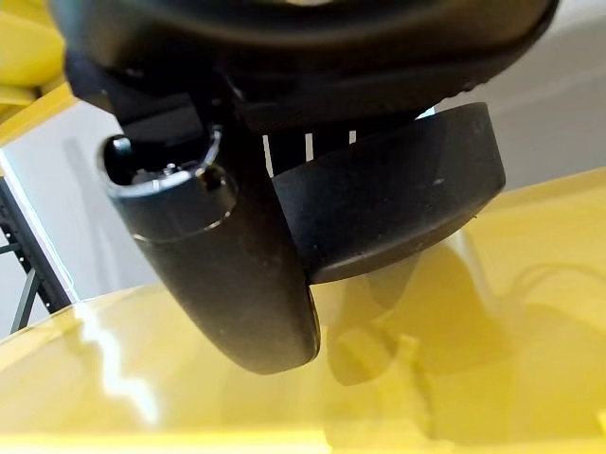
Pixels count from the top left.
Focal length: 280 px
Estimate the camera's range to the spot at pixel (245, 180). 57 millimetres
Estimate the camera's range to the spot at pixel (352, 159). 78 millimetres
Estimate the camera's range to the spot at pixel (291, 242). 72 millimetres
